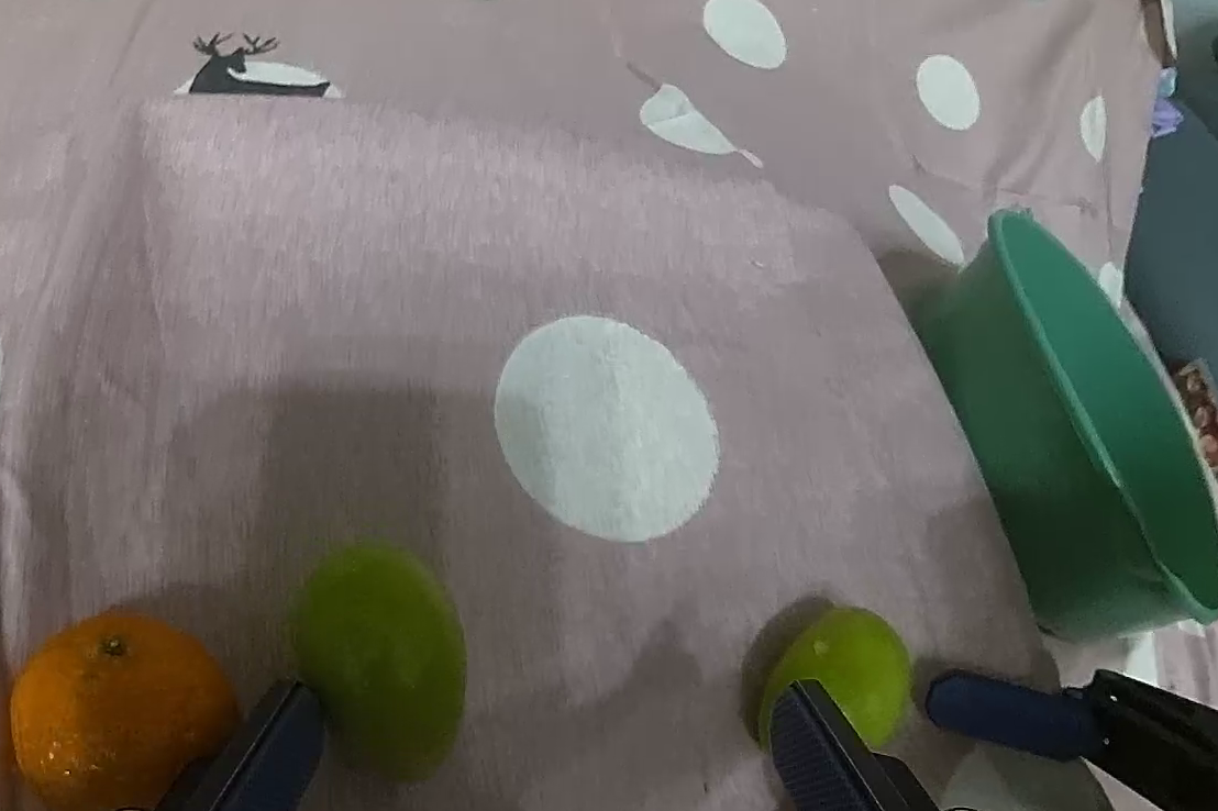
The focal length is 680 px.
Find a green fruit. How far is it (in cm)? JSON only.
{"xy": [375, 624], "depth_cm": 11.8}
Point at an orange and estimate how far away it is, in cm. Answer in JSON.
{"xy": [118, 698], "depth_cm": 9.2}
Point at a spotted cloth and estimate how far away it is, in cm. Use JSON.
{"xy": [191, 177], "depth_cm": 16.0}
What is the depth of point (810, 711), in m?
0.102
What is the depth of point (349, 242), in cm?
18.1
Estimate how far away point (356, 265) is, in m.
0.181
